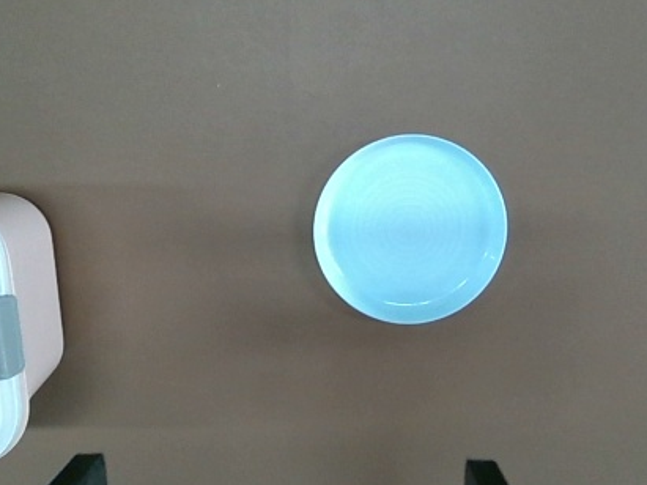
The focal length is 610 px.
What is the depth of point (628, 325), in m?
0.618
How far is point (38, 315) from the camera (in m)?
0.553
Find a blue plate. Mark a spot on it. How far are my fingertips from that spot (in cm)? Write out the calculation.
Where the fingertips would meet: at (291, 473), depth ≈ 16.4 cm
Blue plate: at (410, 218), depth ≈ 59.1 cm
Ahead = object depth - fingertip depth = 59.1 - 16.4 = 42.7 cm
Right of the fingertips ≈ 8.7 cm
Down from the fingertips ≈ -9.2 cm
Total distance = sqrt(ahead^2 + right^2 + down^2) = sqrt(42.7^2 + 8.7^2 + (-9.2)^2) = 44.5 cm
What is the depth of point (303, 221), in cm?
60.1
